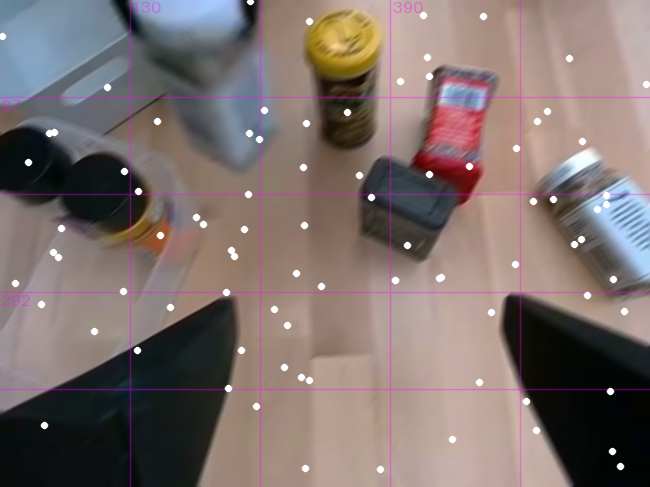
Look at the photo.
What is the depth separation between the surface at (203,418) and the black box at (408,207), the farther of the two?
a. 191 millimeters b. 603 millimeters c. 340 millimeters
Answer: a.
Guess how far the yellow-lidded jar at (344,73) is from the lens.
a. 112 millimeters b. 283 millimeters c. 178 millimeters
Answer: b.
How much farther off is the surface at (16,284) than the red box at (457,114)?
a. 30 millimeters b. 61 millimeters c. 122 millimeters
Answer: b.
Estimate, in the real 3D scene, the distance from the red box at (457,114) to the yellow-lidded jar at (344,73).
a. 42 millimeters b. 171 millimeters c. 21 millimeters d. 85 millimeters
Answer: d.
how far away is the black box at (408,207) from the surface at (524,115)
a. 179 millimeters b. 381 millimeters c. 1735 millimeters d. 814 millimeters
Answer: a.
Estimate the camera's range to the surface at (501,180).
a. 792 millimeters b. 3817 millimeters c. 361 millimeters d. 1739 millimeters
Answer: c.
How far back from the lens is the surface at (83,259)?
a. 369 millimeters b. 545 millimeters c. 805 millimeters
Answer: a.
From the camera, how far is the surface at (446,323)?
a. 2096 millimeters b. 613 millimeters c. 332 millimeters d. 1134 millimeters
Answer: c.
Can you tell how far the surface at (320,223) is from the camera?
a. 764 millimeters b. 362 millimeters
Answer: b.
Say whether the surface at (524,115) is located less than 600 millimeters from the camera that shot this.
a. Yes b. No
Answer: a.
